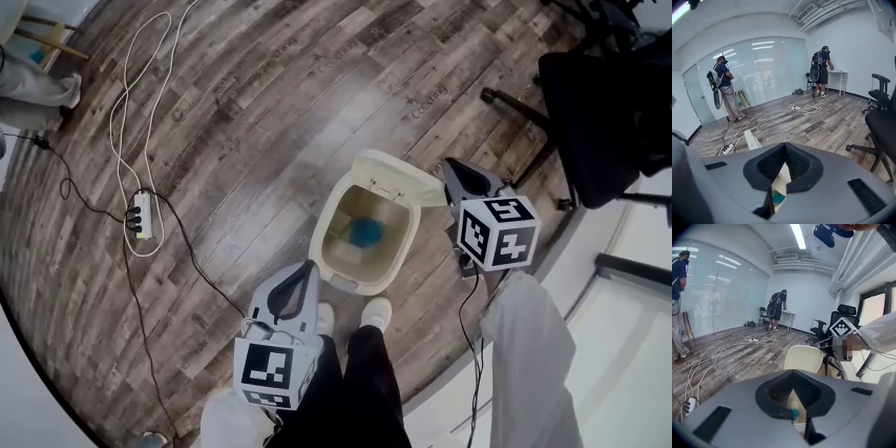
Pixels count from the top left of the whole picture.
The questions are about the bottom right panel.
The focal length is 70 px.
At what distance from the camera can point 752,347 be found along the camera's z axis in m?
1.298

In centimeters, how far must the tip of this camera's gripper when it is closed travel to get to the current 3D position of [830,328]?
20.7

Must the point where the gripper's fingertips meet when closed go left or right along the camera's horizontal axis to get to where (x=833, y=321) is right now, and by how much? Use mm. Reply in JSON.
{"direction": "right", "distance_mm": 906}

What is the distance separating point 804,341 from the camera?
1977 mm

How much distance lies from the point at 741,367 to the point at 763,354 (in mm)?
436

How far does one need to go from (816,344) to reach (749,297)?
2967 millimetres

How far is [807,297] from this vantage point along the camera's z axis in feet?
7.904

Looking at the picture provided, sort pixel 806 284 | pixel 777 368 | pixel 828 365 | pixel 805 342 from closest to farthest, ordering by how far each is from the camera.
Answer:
pixel 777 368, pixel 828 365, pixel 805 342, pixel 806 284

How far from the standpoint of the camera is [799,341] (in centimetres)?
196.6

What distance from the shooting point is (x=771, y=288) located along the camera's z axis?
287.8 cm

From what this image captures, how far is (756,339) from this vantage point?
1.548m

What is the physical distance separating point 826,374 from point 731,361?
1.408 metres

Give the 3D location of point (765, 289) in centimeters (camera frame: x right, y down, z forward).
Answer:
(-96.4, -222.4, 280.0)

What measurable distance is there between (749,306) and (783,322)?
1.676m

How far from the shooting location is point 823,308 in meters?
2.280

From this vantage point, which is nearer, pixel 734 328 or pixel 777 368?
pixel 777 368

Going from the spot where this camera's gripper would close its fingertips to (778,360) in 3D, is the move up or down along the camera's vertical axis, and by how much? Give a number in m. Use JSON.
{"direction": "down", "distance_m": 0.358}

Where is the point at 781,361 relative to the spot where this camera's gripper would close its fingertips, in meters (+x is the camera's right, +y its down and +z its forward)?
(-0.065, 0.367, 0.959)

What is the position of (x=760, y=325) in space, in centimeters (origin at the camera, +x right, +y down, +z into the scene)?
(-104.8, -47.6, 288.6)

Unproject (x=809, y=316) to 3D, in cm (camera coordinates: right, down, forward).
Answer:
(109.3, -83.5, 260.1)

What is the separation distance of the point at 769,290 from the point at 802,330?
259.2 centimetres

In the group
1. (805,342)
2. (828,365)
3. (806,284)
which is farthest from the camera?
(806,284)

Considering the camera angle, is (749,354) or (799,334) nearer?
(749,354)

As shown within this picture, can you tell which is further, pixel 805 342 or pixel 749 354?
pixel 805 342

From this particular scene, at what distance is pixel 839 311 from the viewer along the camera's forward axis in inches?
37.96

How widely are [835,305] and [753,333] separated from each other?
2.870 meters

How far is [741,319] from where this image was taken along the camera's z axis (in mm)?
2279
